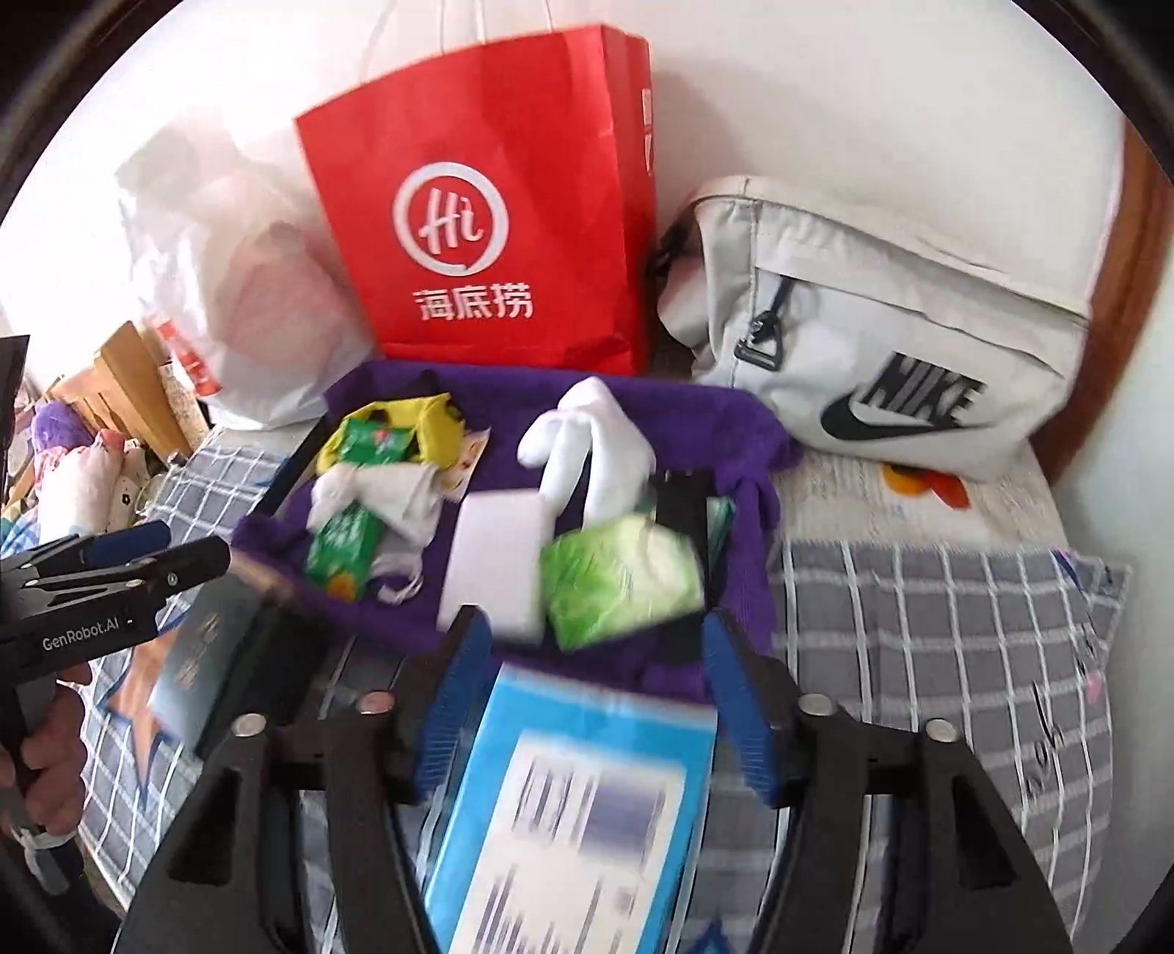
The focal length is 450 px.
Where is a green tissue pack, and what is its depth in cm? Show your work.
Location: (617, 577)
Endpoints: (544, 600), (695, 554)
Apparent span = √((695 - 544)² + (600 - 554)²) = 158 px
Actual span ≈ 7.8 cm
Depth = focal length · actual span / apparent span = 450 · 7.8 / 158 = 22.2 cm
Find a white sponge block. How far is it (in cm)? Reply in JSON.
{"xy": [503, 531], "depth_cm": 23.8}
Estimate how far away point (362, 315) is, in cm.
35.8
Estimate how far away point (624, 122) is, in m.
0.195
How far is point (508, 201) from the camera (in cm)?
22.8
